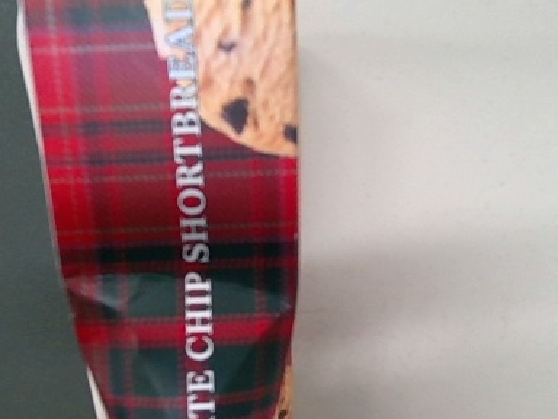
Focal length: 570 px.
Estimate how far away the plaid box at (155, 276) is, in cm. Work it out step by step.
Actual size ≈ 3.7 cm
Opposite edges: (62, 280), (296, 271)
Size in pixels = √((296 - 62)² + (280 - 271)²) = 234 px
Distance = focal length · actual size / size in pixels = 570 · 3.7 / 234 = 9.0 cm
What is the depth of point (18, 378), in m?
0.215
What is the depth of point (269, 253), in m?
0.088
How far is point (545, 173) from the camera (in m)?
0.194
